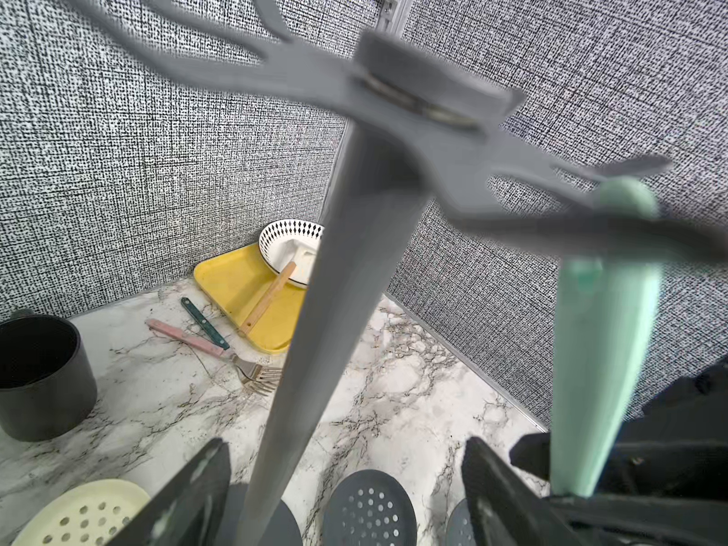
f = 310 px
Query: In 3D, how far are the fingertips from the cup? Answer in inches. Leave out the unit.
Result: 15.5
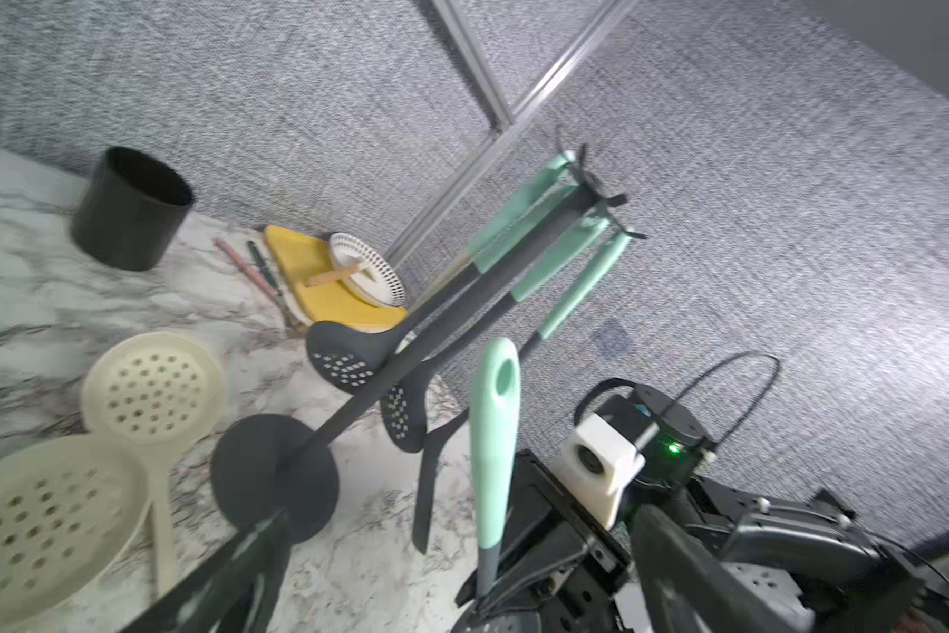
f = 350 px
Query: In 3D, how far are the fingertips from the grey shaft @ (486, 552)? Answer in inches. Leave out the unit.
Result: 4.0
